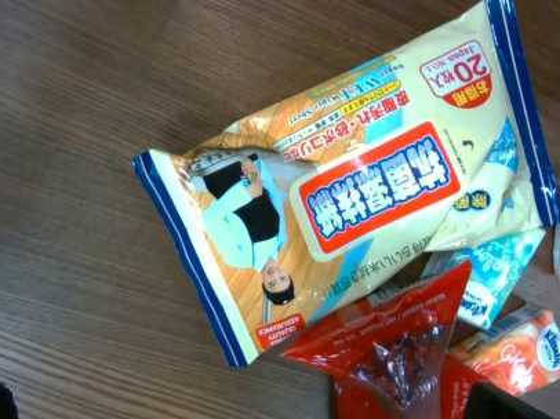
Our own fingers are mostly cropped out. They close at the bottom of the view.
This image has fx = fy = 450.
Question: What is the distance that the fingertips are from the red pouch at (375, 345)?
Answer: 6.4 inches.

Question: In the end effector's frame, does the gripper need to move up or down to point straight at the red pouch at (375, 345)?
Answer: Down.

